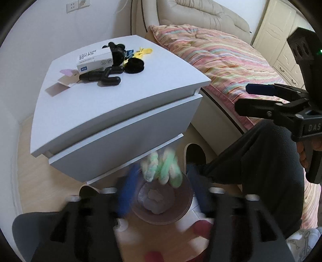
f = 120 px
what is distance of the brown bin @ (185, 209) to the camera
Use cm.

33.3 cm

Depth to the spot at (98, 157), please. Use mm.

220 mm

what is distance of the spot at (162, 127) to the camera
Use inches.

10.9 in

